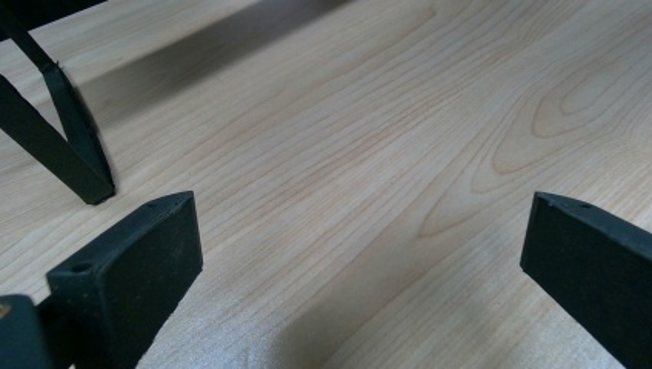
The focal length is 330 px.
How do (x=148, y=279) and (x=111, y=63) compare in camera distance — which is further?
(x=111, y=63)

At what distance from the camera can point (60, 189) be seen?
0.638 feet

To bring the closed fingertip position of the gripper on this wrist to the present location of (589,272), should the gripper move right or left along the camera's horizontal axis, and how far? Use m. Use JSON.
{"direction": "right", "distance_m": 0.047}

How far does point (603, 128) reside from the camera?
0.531ft

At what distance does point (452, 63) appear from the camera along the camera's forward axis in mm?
214

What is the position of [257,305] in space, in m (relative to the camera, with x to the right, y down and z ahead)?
(-0.027, 0.047, 0.132)

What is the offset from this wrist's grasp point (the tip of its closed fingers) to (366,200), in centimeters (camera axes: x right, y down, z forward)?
(0.9, 0.0, 4.2)

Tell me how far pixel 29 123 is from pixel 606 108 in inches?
10.82

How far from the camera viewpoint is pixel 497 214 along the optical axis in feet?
0.46

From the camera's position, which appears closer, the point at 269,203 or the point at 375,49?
the point at 269,203

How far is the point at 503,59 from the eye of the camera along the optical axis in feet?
0.69

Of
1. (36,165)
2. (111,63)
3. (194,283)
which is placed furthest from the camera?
(111,63)

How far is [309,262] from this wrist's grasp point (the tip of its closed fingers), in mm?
40

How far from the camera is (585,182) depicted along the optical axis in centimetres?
14.5

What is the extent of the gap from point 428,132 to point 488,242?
0.223ft

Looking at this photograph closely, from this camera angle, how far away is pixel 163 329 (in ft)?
0.43

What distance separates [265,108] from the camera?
0.21 m

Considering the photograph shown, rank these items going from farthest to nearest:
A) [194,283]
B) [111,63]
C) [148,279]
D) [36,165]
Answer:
[111,63]
[36,165]
[194,283]
[148,279]

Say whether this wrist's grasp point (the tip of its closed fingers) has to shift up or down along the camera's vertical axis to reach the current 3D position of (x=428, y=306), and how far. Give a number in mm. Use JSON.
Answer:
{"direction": "down", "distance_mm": 37}

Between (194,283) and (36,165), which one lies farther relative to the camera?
(36,165)

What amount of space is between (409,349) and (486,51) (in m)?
0.19

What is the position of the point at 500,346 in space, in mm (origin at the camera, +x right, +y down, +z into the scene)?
(58, 54, 110)

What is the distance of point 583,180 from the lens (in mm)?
145

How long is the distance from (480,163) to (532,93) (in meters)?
0.06

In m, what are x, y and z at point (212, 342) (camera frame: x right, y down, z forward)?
(-0.042, 0.059, 0.125)

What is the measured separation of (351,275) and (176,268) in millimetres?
72

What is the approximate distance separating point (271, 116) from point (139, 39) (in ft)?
0.70
